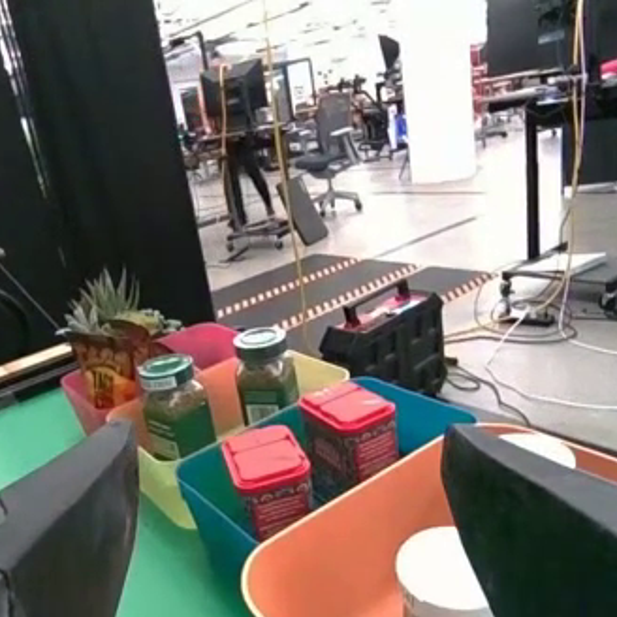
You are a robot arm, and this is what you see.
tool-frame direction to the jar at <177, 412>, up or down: down
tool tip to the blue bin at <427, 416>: 0.372 m
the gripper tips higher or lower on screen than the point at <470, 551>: higher
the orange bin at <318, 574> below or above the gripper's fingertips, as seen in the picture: below
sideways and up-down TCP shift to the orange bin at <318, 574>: right by 0.032 m, down by 0.179 m
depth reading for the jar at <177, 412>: 0.470 m
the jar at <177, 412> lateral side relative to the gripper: left
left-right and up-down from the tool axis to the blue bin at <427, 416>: right by 0.130 m, down by 0.157 m
